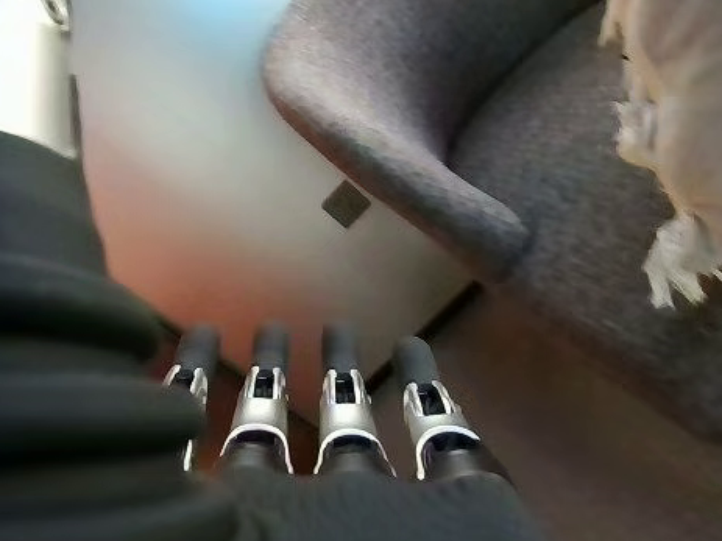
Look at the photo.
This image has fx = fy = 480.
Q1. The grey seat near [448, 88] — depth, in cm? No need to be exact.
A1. About 90 centimetres.

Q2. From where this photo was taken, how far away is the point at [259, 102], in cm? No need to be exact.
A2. About 96 centimetres.

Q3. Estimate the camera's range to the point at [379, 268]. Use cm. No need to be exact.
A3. About 115 centimetres.

